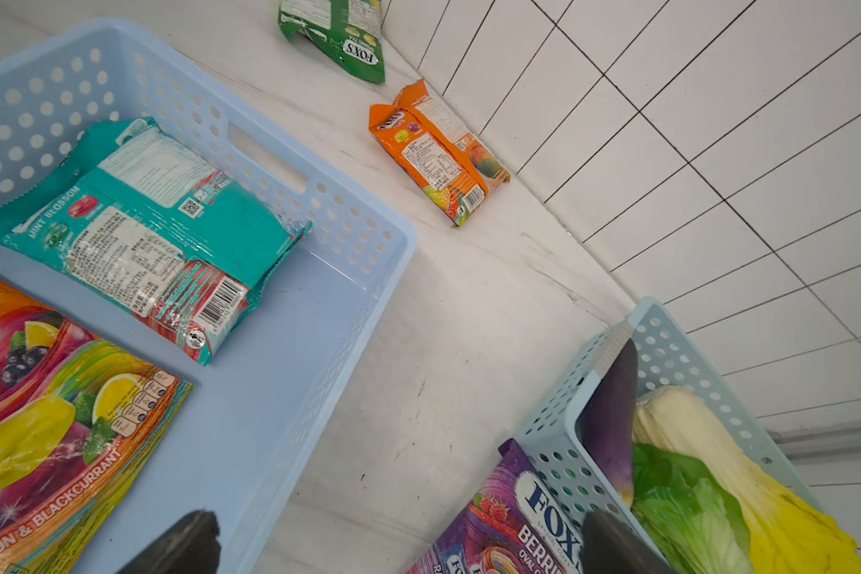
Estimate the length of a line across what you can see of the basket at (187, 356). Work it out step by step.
Physical size: about 30.7 cm
Opposite edges: (59, 36), (263, 547)
Size in pixels = sqrt((263 - 59)^2 + (547 - 36)^2) = 550 px
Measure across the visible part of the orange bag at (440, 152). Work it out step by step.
Physical size: about 14.9 cm
Opposite edges: (394, 102), (483, 199)
Size in pixels = sqrt((483 - 394)^2 + (199 - 102)^2) = 132 px
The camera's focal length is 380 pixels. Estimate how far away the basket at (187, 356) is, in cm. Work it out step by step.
Distance from the camera = focal length * physical size / size in pixels = 380 * 30.7 / 550 = 21.2 cm
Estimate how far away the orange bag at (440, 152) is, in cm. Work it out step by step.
Distance from the camera = focal length * physical size / size in pixels = 380 * 14.9 / 132 = 42.9 cm
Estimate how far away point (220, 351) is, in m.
0.275
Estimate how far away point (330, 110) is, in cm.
42.6
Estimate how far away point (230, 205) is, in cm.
28.4
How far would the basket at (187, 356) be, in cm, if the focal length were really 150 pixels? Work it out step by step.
Distance from the camera = focal length * physical size / size in pixels = 150 * 30.7 / 550 = 8.4 cm
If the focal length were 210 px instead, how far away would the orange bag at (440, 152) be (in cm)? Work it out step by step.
Distance from the camera = focal length * physical size / size in pixels = 210 * 14.9 / 132 = 23.7 cm
